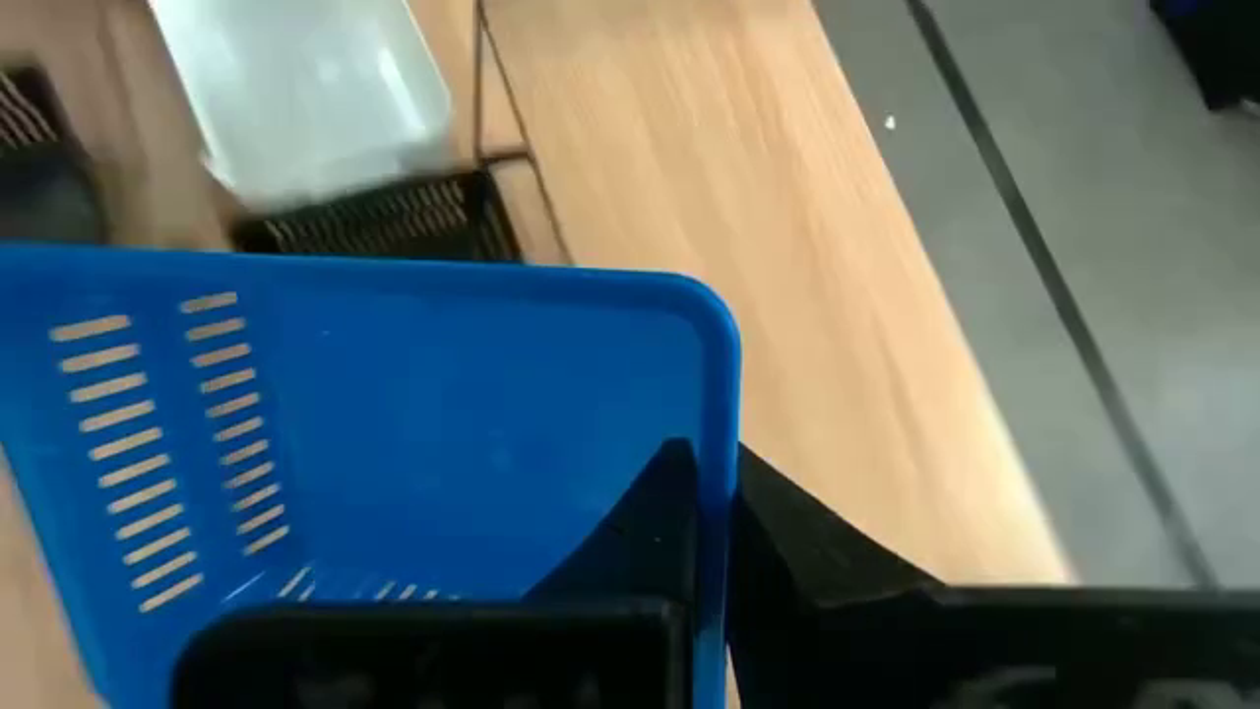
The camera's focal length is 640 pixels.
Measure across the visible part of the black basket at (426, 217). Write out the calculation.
Actual span: about 13.9 cm
Edge pixels: (268, 215), (504, 215)
Apparent span = 504 - 268 = 236 px
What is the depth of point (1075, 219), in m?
1.796
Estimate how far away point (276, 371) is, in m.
0.161
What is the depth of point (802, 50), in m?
0.375
